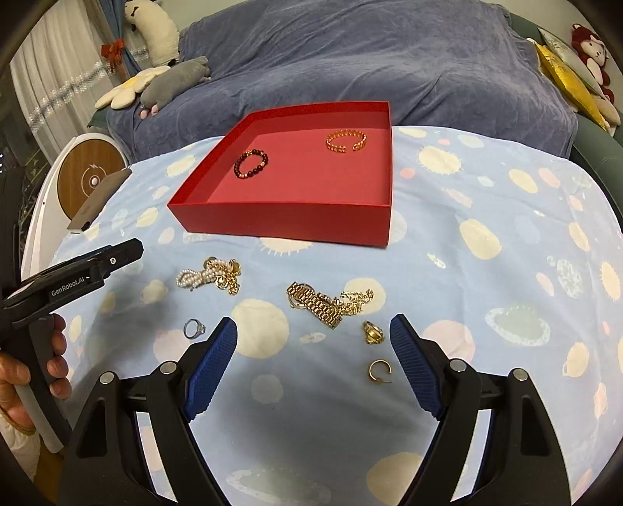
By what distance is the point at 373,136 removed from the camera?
1.062ft

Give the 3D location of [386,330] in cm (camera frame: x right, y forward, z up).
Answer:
(5.7, 16.9, -5.9)

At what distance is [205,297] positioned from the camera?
0.701 feet

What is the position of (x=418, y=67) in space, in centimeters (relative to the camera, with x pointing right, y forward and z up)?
(38.2, 60.4, 66.3)

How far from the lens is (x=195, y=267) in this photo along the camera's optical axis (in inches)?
9.37

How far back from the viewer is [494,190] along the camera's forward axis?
22.9 centimetres

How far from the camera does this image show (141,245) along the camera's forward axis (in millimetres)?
171

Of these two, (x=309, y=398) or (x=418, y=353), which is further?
(x=309, y=398)

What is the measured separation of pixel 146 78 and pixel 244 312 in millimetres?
1424

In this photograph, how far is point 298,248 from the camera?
0.226 metres

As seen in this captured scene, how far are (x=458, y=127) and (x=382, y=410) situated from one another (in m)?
0.840

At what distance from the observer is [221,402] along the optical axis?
0.151 meters

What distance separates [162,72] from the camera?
0.835m

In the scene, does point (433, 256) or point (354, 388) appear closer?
point (354, 388)

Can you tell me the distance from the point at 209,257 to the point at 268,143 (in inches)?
9.06

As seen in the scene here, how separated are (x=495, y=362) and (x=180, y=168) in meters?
0.521

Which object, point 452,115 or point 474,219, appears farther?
point 452,115

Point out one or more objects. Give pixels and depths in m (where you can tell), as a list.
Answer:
- dark bead bracelet [250, 164]
- silver ring [193, 327]
- gold hoop [379, 370]
- pearl strand [194, 277]
- red box [280, 223]: 0.217 m
- gold ring [373, 332]
